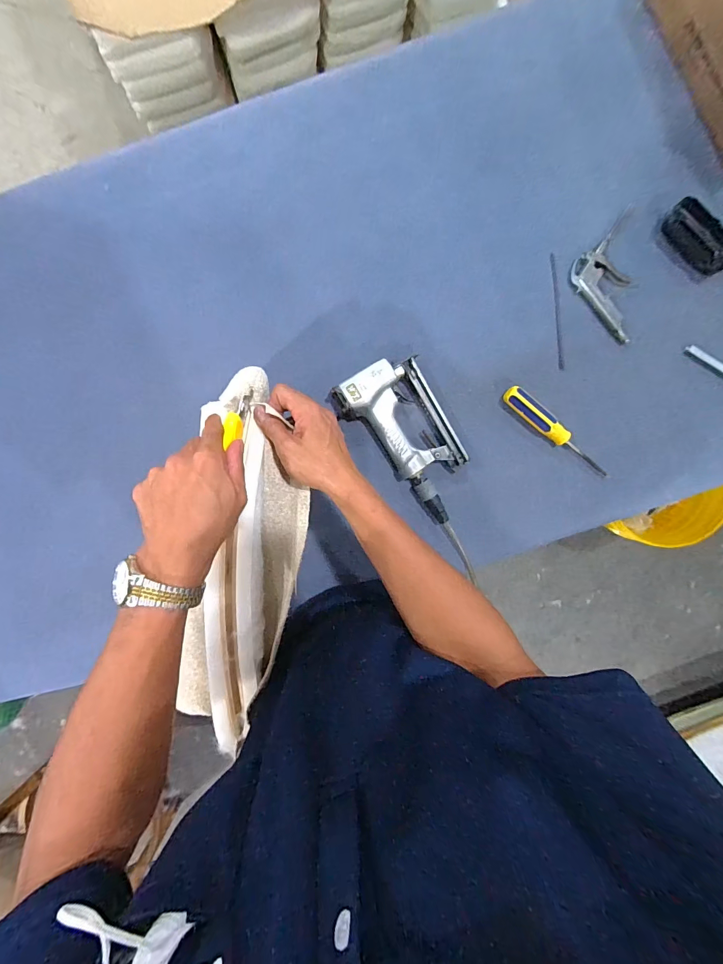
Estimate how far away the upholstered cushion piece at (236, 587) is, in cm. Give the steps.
Edges: (263, 370), (229, 757)
True span across the line of sight ≈ 42.3 cm
Apparent span = √((263 − 229)² + (757 − 370)²) = 388 px
Focal length ≈ 380 px
Depth = focal length × true span ÷ apparent span = 380 × 42.3 ÷ 388 = 41.4 cm
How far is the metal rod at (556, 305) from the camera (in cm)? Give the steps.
Edges: (552, 253), (562, 370)
True span across the line of sight ≈ 17.6 cm
Apparent span = √((562 − 552)² + (370 − 253)²) = 117 px
Depth = focal length × true span ÷ apparent span = 380 × 17.6 ÷ 117 = 57.2 cm
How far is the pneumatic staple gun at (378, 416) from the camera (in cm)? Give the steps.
Edges: (360, 370), (446, 522)
True span across the line of sight ≈ 26.0 cm
Apparent span = √((446 − 360)² + (522 − 370)²) = 175 px
Depth = focal length × true span ÷ apparent span = 380 × 26.0 ÷ 175 = 56.5 cm
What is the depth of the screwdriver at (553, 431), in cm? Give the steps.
Edges: (505, 391), (606, 476)
True span across the line of sight ≈ 20.0 cm
Apparent span = √((606 − 505)² + (476 − 391)²) = 132 px
Depth = focal length × true span ÷ apparent span = 380 × 20.0 ÷ 132 = 57.6 cm
